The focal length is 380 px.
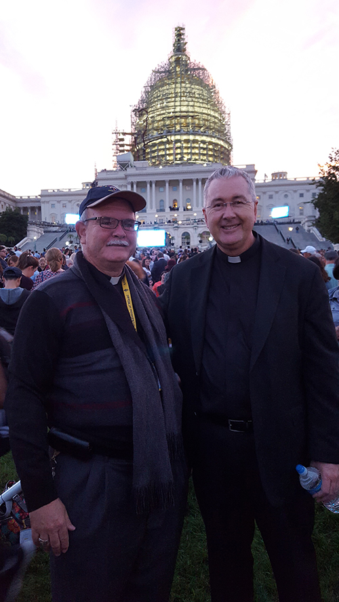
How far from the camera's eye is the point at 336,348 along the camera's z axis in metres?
2.29

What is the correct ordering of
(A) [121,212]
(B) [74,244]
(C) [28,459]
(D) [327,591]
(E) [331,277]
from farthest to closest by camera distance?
(B) [74,244], (E) [331,277], (D) [327,591], (A) [121,212], (C) [28,459]

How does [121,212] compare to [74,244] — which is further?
[74,244]

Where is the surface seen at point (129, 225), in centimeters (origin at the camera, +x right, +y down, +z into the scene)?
(-23, -44, 222)

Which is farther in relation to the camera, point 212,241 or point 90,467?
point 212,241

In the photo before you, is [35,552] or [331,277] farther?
[331,277]

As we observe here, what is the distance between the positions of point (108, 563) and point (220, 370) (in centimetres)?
117

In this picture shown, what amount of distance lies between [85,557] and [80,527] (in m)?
0.16

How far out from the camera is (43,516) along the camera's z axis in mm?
1861

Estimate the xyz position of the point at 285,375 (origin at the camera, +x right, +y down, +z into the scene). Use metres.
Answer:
(0.68, 0.44, 2.24)

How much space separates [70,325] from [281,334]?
119 centimetres

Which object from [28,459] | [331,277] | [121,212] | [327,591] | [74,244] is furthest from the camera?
[74,244]

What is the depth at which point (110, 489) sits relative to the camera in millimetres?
1934

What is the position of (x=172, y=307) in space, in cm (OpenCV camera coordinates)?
(2, 5, 261)

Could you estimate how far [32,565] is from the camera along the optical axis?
3258 millimetres

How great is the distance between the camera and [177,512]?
2.21m

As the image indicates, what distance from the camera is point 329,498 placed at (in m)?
2.28

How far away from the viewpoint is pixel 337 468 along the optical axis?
7.47ft

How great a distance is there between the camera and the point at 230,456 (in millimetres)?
2350

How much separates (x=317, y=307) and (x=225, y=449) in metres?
1.04

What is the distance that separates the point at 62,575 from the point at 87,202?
1968mm

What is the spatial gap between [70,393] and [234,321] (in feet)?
3.47

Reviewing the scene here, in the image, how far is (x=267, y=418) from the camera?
221 centimetres
